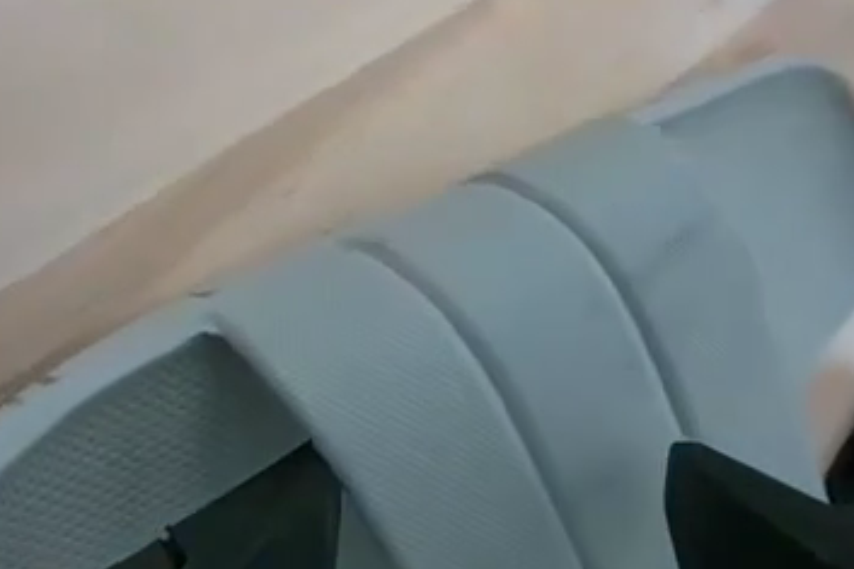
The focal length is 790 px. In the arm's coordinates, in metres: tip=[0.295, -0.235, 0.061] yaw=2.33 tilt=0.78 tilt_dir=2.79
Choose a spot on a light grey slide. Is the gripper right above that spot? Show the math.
Light grey slide: pixel (453, 354)
Spot straight below the gripper: (507, 473)
Error right in the picture ≈ -0.008 m
Error up in the picture ≈ 0.017 m
Picture right, in the arm's axes = (cos(yaw), sin(yaw)) = (cos(2.33), sin(2.33)) = (-0.688, 0.725)
Picture up, in the arm's axes = (-sin(yaw), cos(yaw)) = (-0.725, -0.688)
Move = error right * picture right + error up * picture up = -0.008 * (-0.688, 0.725) + 0.017 * (-0.725, -0.688) = (-0.007, -0.017) m
New position = tip + move = (0.295, -0.235) + (-0.007, -0.017) = (0.288, -0.252) m
Length of the move = sqrt((-0.007)^2 + (-0.017)^2) = 0.018 m
Lined up (within 0.02 m)? 0.018 < 0.02, so yes
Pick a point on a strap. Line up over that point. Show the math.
Strap: pixel (477, 451)
Spot straight below the gripper: (507, 473)
Error right in the picture ≈ -0.005 m
Error up in the picture ≈ 0.003 m
Picture right, in the arm's axes = (cos(yaw), sin(yaw)) = (cos(2.33), sin(2.33)) = (-0.688, 0.725)
Picture up, in the arm's axes = (-sin(yaw), cos(yaw)) = (-0.725, -0.688)
Move = error right * picture right + error up * picture up = -0.005 * (-0.688, 0.725) + 0.003 * (-0.725, -0.688) = (0.001, -0.006) m
New position = tip + move = (0.295, -0.235) + (0.001, -0.006) = (0.296, -0.241) m
Length of the move = sqrt(0.001^2 + (-0.006)^2) = 0.006 m
Lined up before moving (within 0.02 m)? 0.006 < 0.02, so yes
